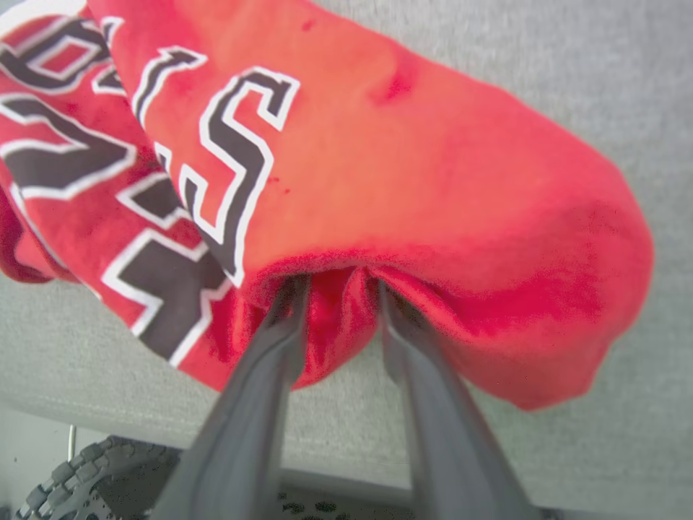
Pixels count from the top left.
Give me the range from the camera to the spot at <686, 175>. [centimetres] 10.1
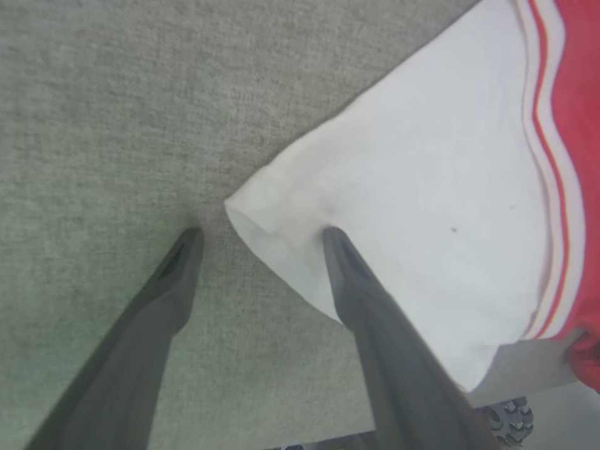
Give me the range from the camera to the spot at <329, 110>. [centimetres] 9.9
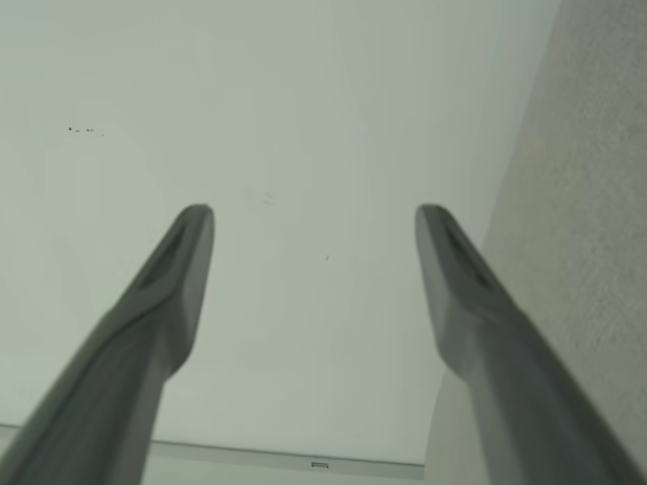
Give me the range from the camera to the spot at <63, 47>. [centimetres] 59.0
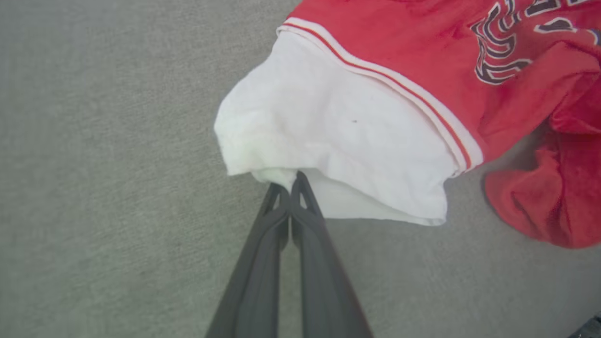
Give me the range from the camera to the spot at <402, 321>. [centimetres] 14.9
